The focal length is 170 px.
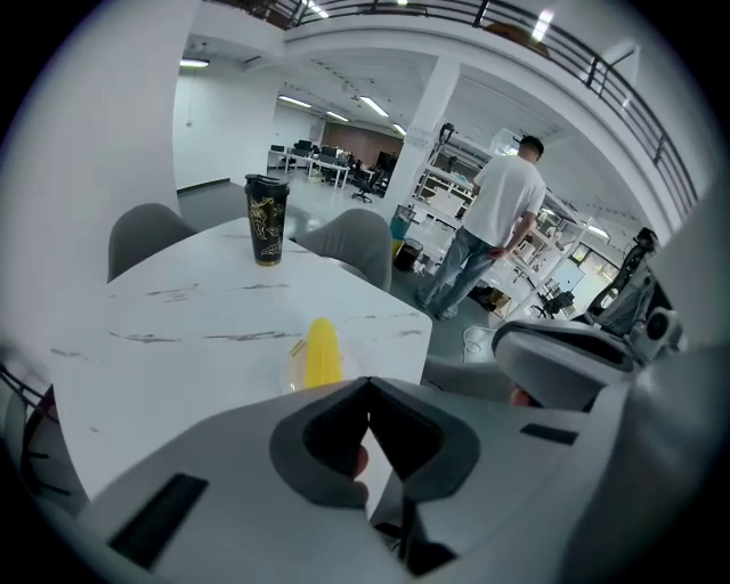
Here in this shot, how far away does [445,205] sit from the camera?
5.494ft

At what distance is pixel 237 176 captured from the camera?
105.14 inches

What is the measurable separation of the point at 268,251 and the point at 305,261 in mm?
100

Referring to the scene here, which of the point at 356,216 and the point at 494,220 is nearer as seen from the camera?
the point at 356,216

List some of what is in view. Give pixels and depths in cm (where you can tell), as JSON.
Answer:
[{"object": "person", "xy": [497, 228], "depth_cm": 100.2}, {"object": "corn cob", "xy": [324, 350]}]

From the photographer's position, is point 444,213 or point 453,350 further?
point 444,213

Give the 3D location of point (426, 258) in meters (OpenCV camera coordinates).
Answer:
(0.798, -0.462, 2.200)

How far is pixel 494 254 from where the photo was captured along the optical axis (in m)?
1.08

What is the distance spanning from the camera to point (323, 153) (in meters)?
3.84

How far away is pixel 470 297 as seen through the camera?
212.1 centimetres

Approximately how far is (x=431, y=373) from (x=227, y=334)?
0.50 metres

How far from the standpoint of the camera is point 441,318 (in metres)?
1.58

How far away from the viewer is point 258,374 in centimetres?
21.0

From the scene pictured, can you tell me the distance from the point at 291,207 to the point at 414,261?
7.353 feet

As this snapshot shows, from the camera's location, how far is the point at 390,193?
174.3 cm

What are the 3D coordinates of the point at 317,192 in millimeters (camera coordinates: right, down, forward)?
(-1132, -2368, 3629)

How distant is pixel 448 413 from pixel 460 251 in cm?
141.9

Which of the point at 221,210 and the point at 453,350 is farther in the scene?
the point at 221,210
